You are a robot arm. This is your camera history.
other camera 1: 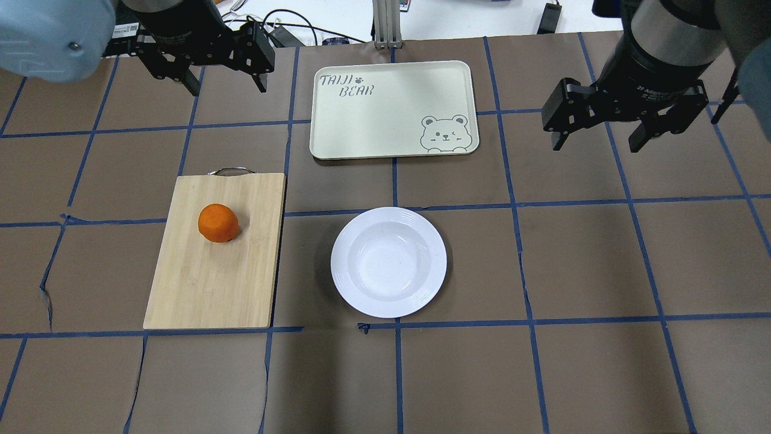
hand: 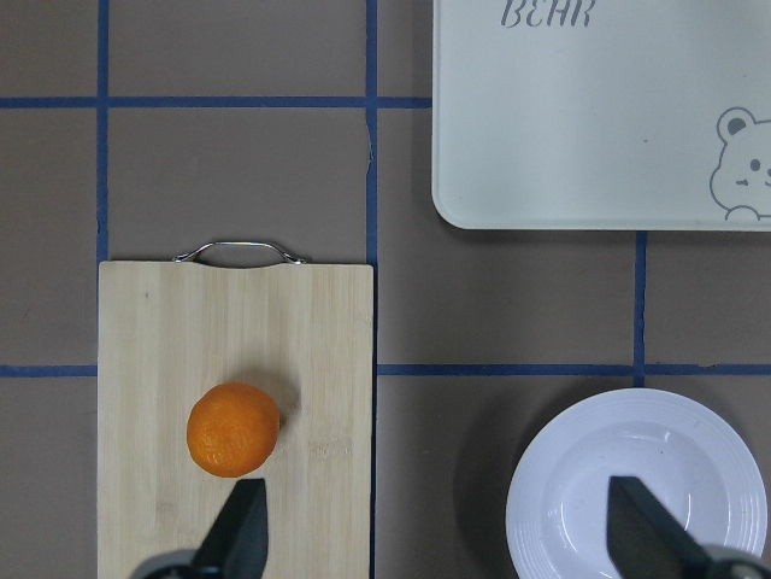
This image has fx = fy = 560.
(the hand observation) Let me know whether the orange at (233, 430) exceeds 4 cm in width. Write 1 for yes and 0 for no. 1
